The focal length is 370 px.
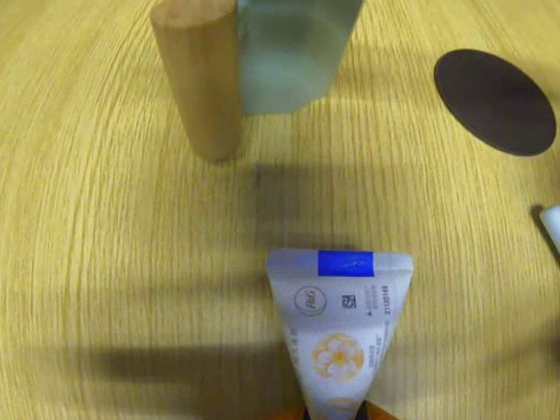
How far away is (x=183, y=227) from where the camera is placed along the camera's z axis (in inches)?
6.43

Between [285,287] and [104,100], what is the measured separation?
16.0 centimetres

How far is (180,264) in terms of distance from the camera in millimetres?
158

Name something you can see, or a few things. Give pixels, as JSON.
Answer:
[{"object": "desktop", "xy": [6, 306]}, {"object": "cup", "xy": [286, 9]}, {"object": "toothpaste", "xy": [339, 333]}]

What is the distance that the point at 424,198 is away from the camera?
173mm

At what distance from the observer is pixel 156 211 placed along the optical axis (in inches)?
6.50

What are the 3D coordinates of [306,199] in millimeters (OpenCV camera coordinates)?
(12, -6, 170)

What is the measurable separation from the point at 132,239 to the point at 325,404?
0.116 meters

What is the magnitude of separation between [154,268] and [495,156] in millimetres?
195

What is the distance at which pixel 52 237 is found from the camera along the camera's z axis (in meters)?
0.160

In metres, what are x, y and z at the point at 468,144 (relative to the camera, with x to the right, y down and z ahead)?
(0.105, -0.046, 0.187)

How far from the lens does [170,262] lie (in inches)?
6.21

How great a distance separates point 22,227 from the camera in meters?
0.161

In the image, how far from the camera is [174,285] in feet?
0.507

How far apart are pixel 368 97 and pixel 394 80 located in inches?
0.96

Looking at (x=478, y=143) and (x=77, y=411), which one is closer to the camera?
(x=77, y=411)
